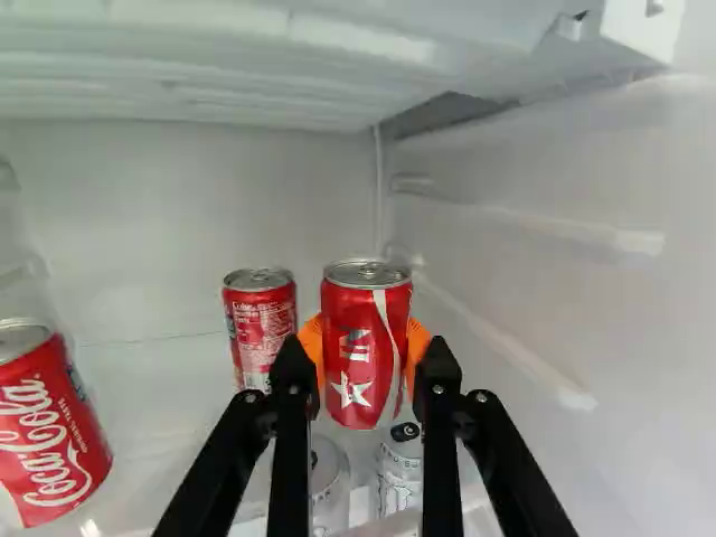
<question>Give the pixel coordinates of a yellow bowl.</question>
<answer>Yellow bowl not found</answer>
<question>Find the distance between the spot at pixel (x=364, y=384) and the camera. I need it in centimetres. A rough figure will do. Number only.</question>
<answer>16</answer>
